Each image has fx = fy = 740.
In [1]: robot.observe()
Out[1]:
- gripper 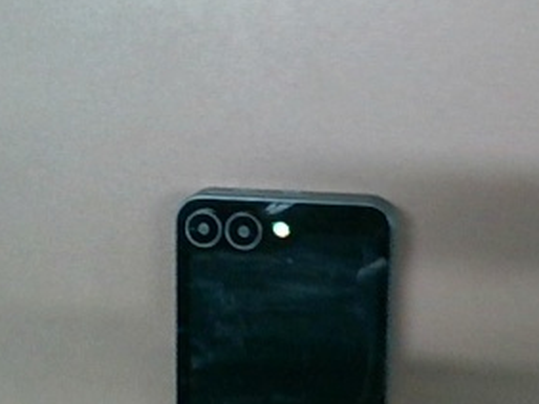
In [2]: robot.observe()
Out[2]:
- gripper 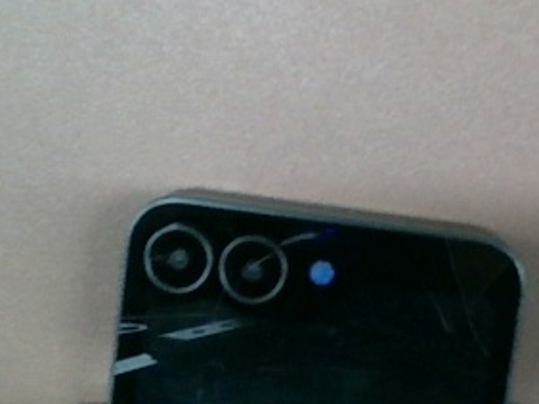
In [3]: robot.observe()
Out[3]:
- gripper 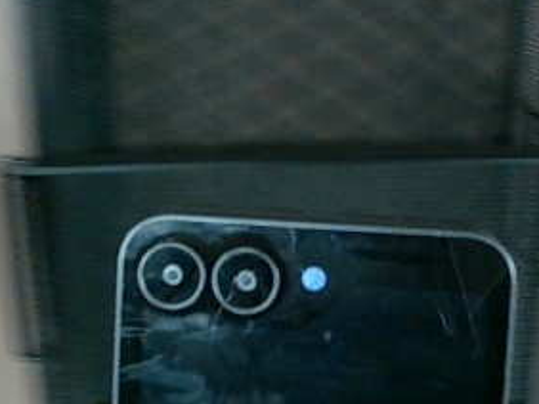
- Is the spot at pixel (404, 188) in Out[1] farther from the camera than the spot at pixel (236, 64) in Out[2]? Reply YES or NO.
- YES.
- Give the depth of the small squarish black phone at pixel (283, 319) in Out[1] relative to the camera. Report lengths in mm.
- 244 mm.
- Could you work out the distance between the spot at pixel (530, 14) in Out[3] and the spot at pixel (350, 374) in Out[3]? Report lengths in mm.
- 335 mm.
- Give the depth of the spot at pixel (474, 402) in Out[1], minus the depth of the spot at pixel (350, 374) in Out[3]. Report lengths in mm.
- 111 mm.
